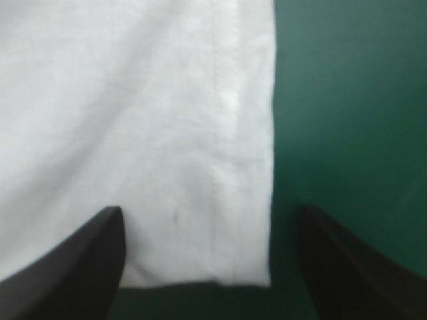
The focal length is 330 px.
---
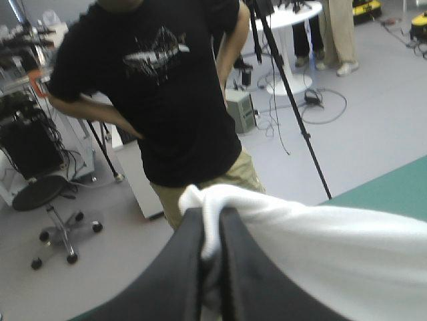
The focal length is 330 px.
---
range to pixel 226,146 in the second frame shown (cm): 102
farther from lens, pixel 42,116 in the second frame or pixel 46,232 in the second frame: pixel 42,116 in the second frame
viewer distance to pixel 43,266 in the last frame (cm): 198
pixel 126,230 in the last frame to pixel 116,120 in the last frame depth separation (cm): 108
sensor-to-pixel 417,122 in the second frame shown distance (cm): 220
